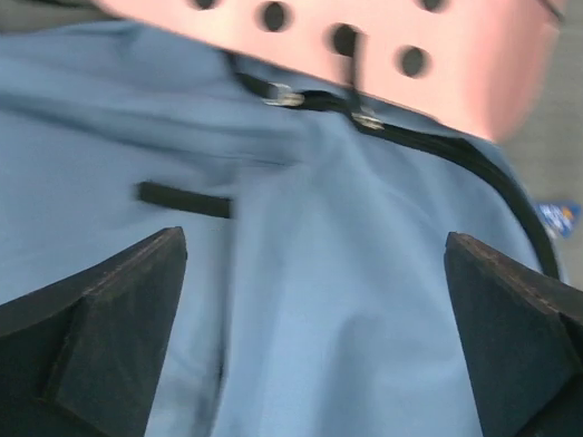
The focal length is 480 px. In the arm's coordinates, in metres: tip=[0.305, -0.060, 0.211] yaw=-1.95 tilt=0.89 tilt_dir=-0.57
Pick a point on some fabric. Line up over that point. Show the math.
Fabric: pixel (15, 129)
Spot straight below the gripper: (269, 213)
Error right in the picture ≈ -0.119 m
Error up in the picture ≈ 0.040 m
Picture right, in the arm's axes = (cos(yaw), sin(yaw)) = (cos(-1.95), sin(-1.95)) = (-0.370, -0.929)
Picture up, in the arm's axes = (-sin(yaw), cos(yaw)) = (0.929, -0.370)
Move = error right · picture right + error up · picture up = -0.119 · (-0.370, -0.929) + 0.040 · (0.929, -0.370) = (0.081, 0.096) m
New position = tip + move = (0.305, -0.060) + (0.081, 0.096) = (0.386, 0.036) m
Distance to move = √(0.081² + 0.096²) = 0.126 m
Lined up before moving (within 0.02 m)? 0.126 ≥ 0.02, so no
